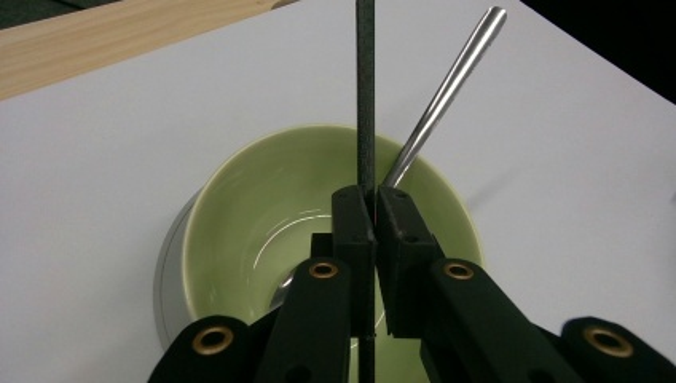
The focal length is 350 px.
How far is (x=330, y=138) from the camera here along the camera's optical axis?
17.0 cm

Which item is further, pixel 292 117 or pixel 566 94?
pixel 566 94

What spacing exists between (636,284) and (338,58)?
279 mm

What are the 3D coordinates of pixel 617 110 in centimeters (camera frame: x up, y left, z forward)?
(7.7, -27.3, 33.1)

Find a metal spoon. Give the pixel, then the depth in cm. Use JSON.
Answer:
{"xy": [445, 88], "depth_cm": 16.0}

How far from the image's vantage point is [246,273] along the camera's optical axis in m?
0.179

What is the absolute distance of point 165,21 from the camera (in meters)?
0.308

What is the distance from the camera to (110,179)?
0.207 metres

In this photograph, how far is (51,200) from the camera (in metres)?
0.194

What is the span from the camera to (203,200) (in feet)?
0.452

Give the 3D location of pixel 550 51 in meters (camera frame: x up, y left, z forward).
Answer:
(0.146, -0.225, 0.359)

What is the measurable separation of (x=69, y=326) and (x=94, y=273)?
2.6cm

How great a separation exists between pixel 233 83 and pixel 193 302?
18.7 cm

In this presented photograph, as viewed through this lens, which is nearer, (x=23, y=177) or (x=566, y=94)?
(x=23, y=177)

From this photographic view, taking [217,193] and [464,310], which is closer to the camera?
[464,310]

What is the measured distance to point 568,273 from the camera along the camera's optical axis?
0.232m

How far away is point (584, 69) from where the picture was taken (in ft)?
1.165

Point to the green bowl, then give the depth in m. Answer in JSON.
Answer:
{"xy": [239, 198], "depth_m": 0.161}

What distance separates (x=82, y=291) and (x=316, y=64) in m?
0.222

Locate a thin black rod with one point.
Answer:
[365,96]
